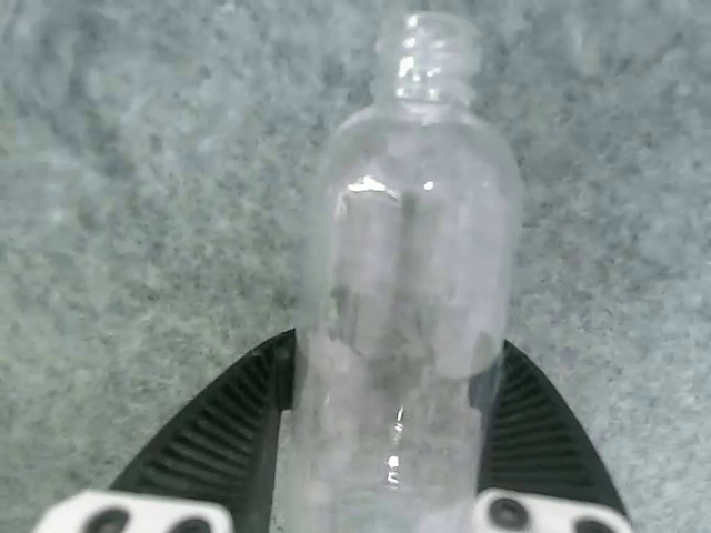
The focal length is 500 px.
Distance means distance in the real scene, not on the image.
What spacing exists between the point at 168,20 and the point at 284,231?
0.05m

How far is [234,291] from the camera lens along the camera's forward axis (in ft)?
0.42

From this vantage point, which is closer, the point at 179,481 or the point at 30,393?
the point at 179,481

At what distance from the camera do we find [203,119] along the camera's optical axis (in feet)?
0.38

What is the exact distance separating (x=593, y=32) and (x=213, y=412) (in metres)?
0.12

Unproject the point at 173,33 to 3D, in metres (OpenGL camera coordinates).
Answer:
(-0.042, 0.051, -0.110)

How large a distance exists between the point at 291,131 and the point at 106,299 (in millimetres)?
63

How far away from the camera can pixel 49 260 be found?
4.79 inches

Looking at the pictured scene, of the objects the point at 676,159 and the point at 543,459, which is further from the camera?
the point at 676,159

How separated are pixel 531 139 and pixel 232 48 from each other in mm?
74

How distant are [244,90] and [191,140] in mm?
17

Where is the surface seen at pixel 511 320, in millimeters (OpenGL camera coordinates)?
(41, -15, -139)

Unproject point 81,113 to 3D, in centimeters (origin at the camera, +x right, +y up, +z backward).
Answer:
(-6.4, 3.4, -11.3)

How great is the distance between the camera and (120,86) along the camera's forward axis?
0.367ft

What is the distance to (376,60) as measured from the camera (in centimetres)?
11.5

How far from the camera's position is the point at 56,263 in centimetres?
12.2

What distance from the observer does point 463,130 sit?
11.3 cm

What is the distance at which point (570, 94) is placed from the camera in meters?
0.12

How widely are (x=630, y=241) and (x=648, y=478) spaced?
0.08 meters

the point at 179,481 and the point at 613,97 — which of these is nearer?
the point at 179,481

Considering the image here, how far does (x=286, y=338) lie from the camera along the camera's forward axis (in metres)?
0.13
